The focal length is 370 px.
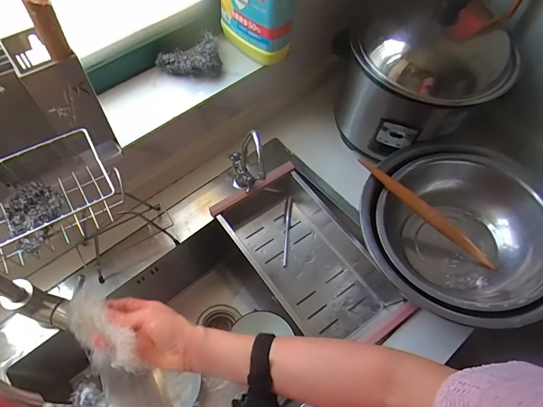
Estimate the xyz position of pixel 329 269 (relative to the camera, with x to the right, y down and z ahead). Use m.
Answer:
(0.119, 0.138, 0.750)

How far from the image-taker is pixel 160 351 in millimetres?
441

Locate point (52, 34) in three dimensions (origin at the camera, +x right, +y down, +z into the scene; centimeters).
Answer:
(-24.1, -18.5, 41.2)

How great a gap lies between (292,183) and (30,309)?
1.725 ft

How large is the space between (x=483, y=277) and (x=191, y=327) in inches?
20.61

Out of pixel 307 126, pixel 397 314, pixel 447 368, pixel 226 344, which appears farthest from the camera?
pixel 307 126

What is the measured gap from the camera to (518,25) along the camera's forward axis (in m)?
0.699

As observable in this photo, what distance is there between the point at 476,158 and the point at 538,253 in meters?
0.196

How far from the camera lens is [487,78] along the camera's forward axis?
2.128 feet

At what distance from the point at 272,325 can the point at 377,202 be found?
0.318m

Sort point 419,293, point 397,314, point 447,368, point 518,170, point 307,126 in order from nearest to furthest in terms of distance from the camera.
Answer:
point 447,368 < point 419,293 < point 397,314 < point 518,170 < point 307,126

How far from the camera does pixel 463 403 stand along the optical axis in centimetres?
27.1

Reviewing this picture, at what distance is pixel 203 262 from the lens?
1.033 m

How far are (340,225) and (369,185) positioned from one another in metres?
0.120

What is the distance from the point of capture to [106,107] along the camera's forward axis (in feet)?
2.269

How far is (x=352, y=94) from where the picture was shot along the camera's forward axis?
2.383 feet

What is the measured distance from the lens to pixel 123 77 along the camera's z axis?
2.244ft

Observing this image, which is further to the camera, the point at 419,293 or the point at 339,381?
the point at 419,293

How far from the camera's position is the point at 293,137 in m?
0.871

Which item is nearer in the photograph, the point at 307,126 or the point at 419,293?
the point at 419,293

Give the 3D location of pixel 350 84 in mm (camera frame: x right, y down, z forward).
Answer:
(150, -224, 721)

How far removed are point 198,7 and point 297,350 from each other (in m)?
0.630

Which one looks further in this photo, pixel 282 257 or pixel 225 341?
pixel 282 257
